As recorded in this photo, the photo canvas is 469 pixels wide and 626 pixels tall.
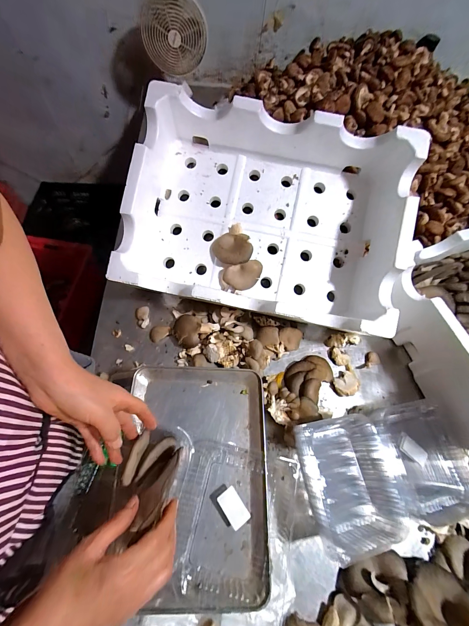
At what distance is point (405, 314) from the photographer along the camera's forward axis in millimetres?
597

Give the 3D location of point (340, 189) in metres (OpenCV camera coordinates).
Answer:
(0.265, -0.311, 0.668)

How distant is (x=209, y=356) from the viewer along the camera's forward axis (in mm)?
588

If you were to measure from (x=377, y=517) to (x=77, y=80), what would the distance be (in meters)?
1.646

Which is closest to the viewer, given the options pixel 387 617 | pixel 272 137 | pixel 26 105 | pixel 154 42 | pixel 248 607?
pixel 248 607

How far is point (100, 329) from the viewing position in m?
0.627

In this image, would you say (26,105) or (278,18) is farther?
(26,105)

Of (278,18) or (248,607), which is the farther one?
(278,18)

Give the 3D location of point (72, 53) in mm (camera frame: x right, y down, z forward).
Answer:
(-608, -972, 945)

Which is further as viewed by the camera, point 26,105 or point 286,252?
point 26,105

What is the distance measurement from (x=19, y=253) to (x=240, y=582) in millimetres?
531

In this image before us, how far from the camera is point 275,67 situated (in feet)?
3.231

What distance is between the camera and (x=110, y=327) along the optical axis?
63.0 cm

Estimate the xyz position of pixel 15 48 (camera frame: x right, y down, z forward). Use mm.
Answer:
(-828, -1000, 945)

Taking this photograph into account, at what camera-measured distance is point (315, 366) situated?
1.969 ft

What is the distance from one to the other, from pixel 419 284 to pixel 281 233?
1.129 feet

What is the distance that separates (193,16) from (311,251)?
2.658 feet

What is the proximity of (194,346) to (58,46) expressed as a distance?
1.250 meters

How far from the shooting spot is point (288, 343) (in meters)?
0.612

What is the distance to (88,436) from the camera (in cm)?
34.3

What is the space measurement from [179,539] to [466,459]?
0.586 meters

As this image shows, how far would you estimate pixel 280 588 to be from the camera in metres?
0.445

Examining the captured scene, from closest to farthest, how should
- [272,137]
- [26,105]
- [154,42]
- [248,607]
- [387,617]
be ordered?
1. [248,607]
2. [387,617]
3. [272,137]
4. [154,42]
5. [26,105]
